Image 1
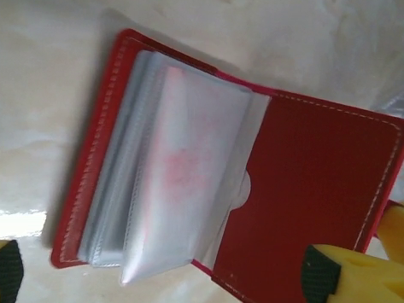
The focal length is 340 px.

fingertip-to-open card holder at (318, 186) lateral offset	3 in to the right
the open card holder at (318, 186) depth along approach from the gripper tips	2 in
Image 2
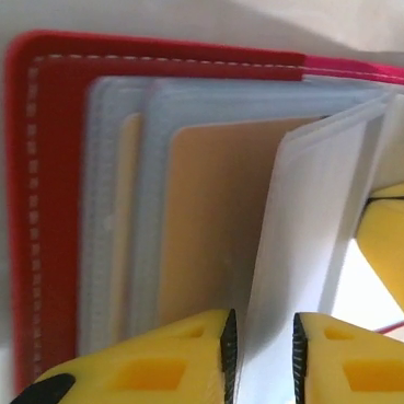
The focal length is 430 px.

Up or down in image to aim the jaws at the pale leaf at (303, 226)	up
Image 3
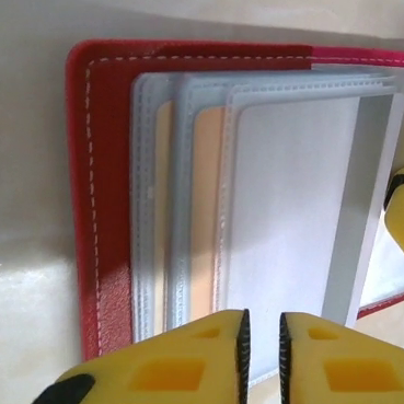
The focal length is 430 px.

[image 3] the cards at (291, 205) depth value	5 in
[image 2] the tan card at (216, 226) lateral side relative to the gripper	left
